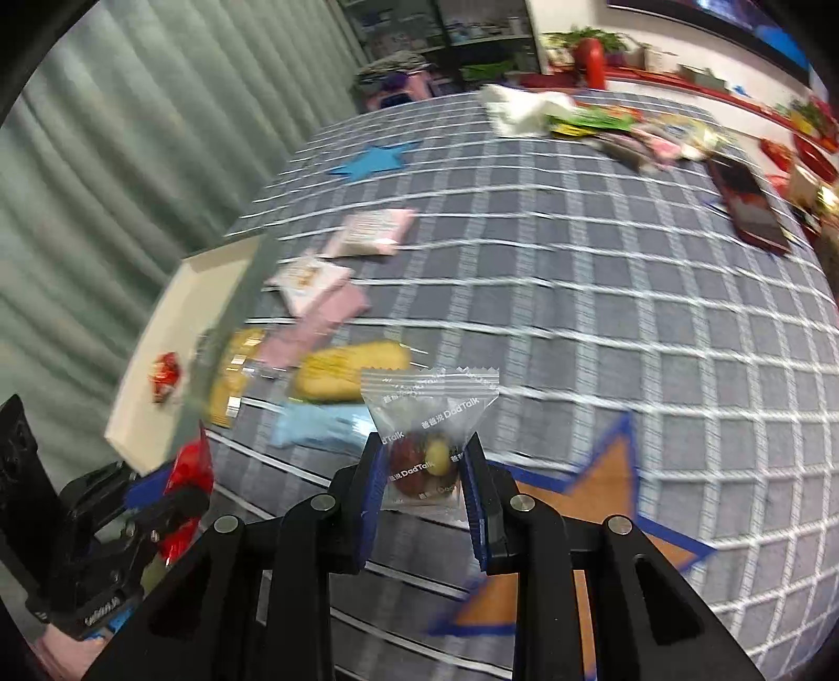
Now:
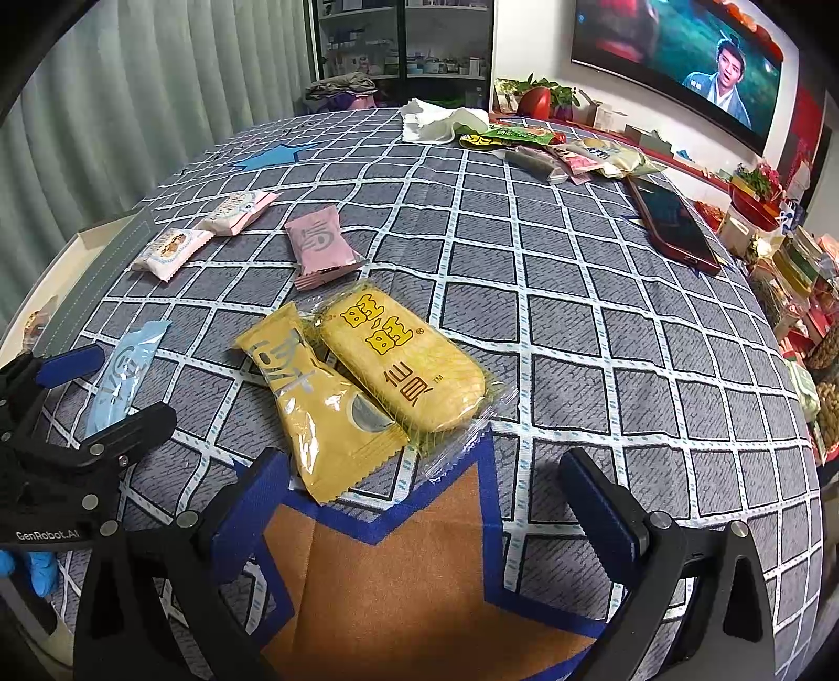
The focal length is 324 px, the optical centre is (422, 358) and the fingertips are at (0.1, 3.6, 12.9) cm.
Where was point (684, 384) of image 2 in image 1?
[761, 367]
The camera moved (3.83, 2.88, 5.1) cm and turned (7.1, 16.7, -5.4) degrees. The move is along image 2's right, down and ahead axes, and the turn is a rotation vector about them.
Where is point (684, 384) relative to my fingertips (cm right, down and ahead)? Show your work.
In image 1: (761, 367)
Lens distortion: too large to triangulate
Depth by eye ≈ 12.8 cm
Right of the camera ≈ 13.7 cm
Down from the camera ≈ 1.4 cm
From the fingertips = (right, down, depth) − fingertips = (13.7, 1.4, 12.8) − (0.1, 3.6, 12.9) = (13.6, -2.2, -0.1) cm
Between the fingers? no
